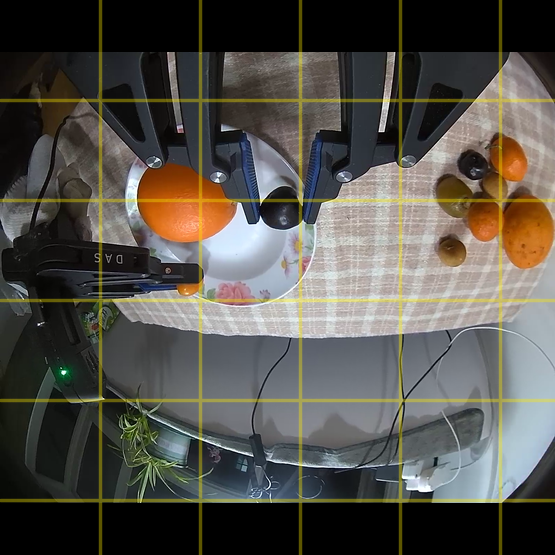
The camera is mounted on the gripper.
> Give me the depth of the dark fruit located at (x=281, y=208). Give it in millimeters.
113
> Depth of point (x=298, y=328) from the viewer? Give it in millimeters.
289
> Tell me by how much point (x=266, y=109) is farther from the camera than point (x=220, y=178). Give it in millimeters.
40
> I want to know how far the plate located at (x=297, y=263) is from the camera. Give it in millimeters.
174
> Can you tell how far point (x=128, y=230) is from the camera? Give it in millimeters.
219
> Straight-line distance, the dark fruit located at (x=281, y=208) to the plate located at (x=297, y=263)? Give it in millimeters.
68
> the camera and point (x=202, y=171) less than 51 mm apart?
no
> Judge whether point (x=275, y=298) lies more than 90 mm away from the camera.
yes
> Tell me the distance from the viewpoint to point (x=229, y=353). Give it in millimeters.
484
